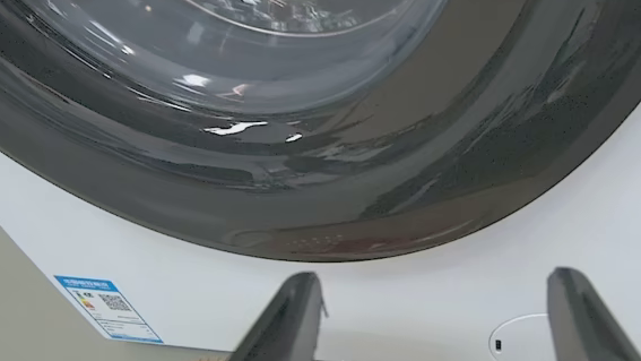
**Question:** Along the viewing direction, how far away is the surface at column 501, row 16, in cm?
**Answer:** about 27.8 cm

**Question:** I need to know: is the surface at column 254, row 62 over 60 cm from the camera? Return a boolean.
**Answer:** false

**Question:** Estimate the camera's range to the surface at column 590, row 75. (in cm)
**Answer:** about 26.9 cm

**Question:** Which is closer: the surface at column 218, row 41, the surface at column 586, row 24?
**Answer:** the surface at column 586, row 24

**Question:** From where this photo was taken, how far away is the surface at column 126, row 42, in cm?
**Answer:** about 41.7 cm

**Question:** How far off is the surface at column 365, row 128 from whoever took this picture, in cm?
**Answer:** about 35.5 cm

